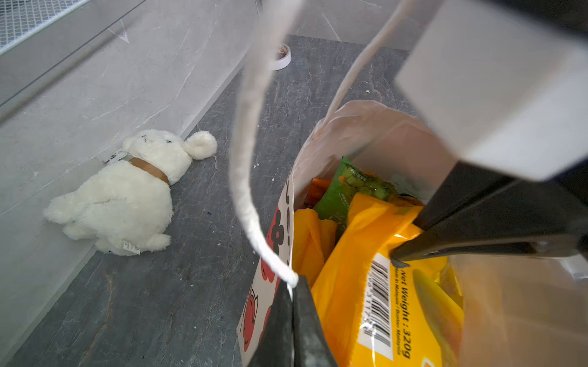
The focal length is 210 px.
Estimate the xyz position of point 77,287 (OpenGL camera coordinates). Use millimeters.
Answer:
(-392, -194, -371)

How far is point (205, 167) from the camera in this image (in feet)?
1.53

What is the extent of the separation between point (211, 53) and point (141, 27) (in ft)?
0.60

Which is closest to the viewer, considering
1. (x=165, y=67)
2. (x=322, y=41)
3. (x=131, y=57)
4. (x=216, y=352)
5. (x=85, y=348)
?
(x=216, y=352)

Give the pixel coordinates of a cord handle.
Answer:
(245, 159)

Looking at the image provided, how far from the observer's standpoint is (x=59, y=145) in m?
0.34

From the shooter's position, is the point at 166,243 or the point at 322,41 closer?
the point at 166,243

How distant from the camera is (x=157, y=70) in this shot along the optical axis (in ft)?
1.47

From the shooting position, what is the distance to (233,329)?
31.4 centimetres

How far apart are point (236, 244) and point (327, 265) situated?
285mm

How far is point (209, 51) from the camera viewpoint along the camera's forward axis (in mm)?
556

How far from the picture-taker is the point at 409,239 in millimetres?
119

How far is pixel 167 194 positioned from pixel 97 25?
28.7cm

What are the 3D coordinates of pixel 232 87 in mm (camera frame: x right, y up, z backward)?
(-177, 229, -589)

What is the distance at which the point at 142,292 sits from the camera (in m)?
0.35

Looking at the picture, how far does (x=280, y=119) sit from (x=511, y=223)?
0.47 metres

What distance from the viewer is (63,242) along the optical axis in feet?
1.22

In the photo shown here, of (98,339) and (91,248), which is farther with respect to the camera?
(91,248)
